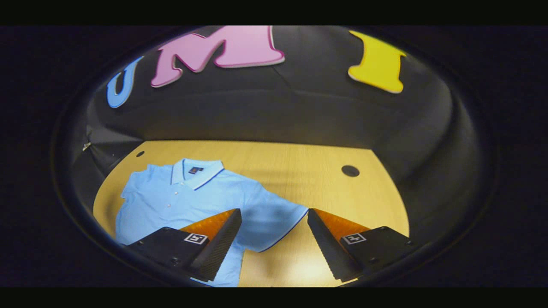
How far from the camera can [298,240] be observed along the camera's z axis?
0.209 metres

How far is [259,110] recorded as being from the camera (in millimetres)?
346

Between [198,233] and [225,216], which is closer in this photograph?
[198,233]

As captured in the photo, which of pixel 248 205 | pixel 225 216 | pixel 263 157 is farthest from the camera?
pixel 263 157

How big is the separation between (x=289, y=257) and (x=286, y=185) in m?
0.201

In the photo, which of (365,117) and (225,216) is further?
(365,117)

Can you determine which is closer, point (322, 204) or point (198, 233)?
point (198, 233)

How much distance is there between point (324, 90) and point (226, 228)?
378 mm

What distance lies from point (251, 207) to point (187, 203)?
166 mm

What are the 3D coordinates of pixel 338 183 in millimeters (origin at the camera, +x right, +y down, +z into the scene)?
(183, 61, 331)

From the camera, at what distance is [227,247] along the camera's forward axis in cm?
8.2

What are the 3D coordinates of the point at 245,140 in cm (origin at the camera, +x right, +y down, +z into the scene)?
(-10.5, -10.1, 46.1)

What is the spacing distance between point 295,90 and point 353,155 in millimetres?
354

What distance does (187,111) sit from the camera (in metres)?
0.330

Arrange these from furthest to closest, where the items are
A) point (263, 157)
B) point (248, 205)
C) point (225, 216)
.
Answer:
point (263, 157) > point (248, 205) > point (225, 216)

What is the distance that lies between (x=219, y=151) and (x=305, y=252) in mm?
423

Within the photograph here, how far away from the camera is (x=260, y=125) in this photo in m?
0.398

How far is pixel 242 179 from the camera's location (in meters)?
0.326

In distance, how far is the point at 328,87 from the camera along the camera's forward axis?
0.257 metres

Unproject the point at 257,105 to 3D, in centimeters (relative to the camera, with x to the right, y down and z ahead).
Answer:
(-4.7, -18.9, 32.9)

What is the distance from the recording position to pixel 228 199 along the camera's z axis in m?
0.273

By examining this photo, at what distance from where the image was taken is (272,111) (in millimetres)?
349

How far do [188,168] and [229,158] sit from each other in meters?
0.145
